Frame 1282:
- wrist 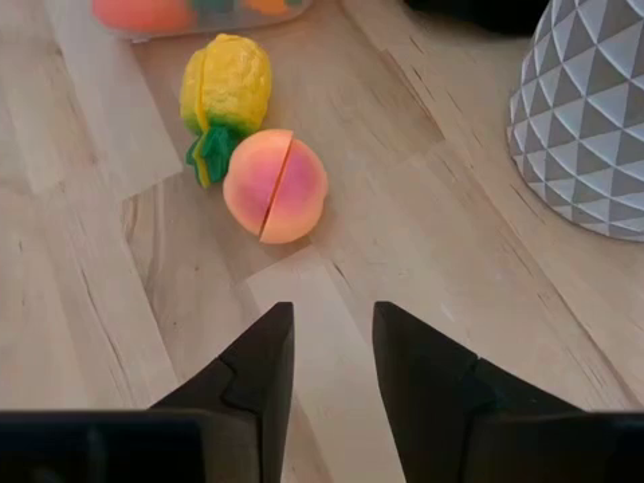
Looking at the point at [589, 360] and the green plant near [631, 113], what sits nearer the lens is the green plant near [631, 113].
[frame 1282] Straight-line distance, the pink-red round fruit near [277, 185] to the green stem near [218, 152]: 5.3 centimetres.
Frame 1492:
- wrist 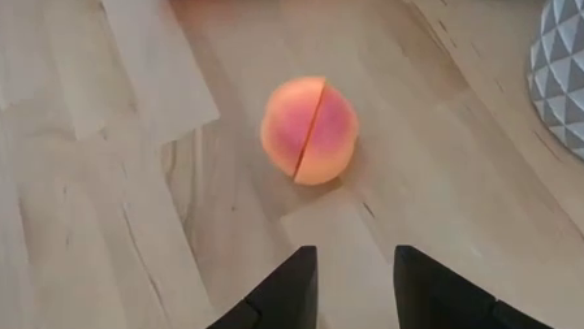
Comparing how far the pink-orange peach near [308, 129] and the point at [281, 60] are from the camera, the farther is the point at [281, 60].
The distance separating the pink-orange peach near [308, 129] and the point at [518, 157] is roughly 11.6 centimetres.
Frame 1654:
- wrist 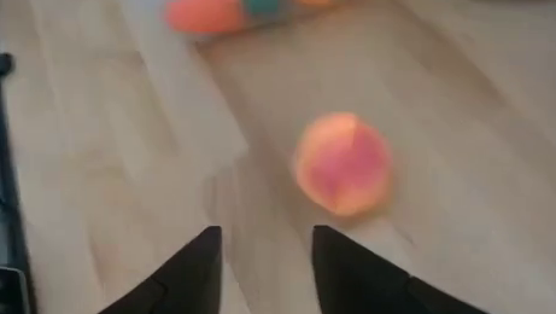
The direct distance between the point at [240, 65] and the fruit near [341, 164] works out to 13.6 centimetres.
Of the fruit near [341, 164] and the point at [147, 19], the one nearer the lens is the fruit near [341, 164].
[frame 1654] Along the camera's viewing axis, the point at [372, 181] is 20.2 centimetres out.
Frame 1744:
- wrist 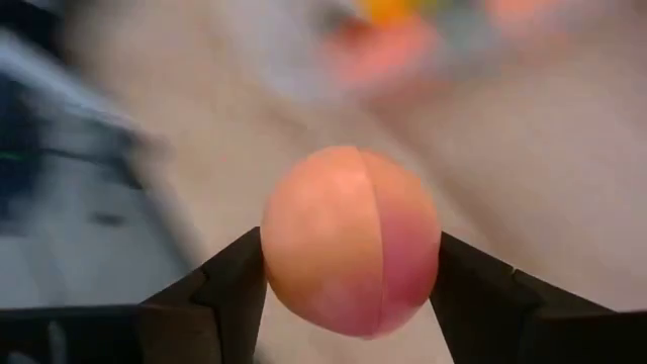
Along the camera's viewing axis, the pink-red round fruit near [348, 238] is 7.8 centimetres out.
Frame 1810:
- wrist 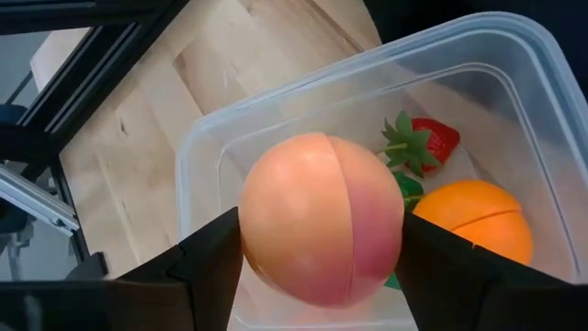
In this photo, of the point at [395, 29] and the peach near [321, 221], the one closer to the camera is the peach near [321, 221].
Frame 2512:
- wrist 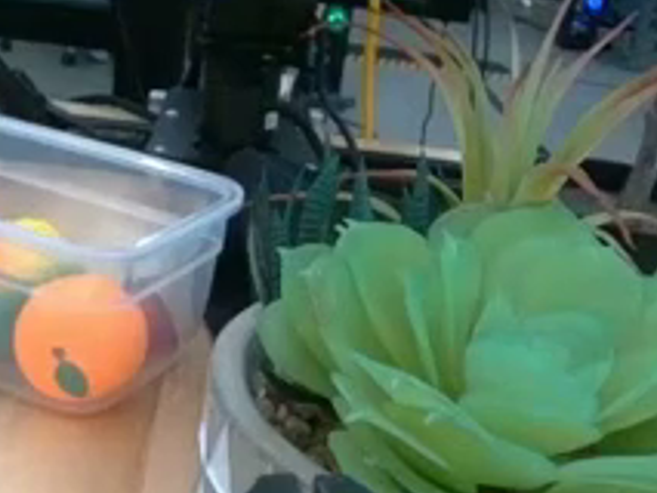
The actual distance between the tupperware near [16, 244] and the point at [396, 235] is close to 23.5 centimetres.
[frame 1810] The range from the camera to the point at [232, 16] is 27.2 centimetres.
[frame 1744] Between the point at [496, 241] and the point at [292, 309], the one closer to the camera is the point at [292, 309].
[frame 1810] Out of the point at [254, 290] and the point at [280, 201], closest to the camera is the point at [280, 201].
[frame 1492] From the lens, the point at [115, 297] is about 23.5 centimetres away.
